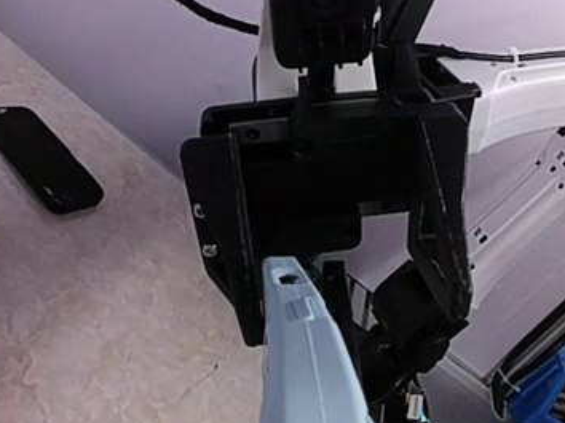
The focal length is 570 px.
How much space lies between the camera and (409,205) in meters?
0.24

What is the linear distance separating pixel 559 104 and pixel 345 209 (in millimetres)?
230

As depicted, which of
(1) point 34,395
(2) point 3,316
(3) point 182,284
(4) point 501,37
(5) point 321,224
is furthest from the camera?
(4) point 501,37

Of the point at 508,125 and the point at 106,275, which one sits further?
the point at 106,275

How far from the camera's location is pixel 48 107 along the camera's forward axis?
628 mm

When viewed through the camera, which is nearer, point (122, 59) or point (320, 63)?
point (320, 63)

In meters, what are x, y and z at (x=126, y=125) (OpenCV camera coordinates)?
(-0.222, -0.122, 0.779)

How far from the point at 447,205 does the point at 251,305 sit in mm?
78

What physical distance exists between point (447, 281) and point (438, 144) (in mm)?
52

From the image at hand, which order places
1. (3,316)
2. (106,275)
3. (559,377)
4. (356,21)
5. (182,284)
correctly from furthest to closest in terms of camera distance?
(559,377) → (182,284) → (106,275) → (3,316) → (356,21)

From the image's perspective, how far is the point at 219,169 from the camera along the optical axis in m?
0.20

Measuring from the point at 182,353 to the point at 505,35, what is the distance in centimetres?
51.7

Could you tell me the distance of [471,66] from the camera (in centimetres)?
35.9

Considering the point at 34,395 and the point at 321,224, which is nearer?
the point at 321,224

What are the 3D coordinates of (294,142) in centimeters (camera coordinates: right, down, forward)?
(0.5, -2.7, 22.0)

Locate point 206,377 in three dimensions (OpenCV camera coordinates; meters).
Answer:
(-0.065, 0.141, 0.465)

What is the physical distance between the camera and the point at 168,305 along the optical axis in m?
0.51

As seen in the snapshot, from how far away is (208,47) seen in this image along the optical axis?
2.359 feet

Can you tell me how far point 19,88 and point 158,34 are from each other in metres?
0.20

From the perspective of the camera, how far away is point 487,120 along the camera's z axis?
0.35m

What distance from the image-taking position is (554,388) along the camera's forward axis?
70.1 cm

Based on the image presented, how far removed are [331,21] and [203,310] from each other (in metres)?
0.40

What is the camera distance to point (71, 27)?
29.54 inches
